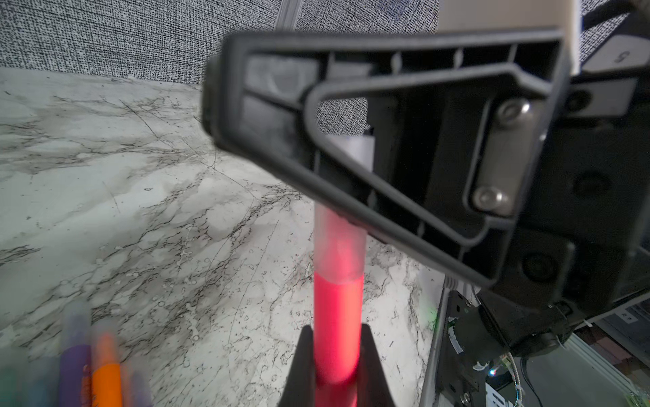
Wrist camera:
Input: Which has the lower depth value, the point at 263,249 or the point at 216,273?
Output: The point at 216,273
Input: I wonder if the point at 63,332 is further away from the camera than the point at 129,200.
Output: No
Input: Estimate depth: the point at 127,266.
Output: 22.9 centimetres
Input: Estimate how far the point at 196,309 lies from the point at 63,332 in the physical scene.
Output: 9.0 centimetres
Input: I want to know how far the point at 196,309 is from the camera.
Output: 23.1 centimetres
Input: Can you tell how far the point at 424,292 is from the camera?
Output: 41.6 centimetres
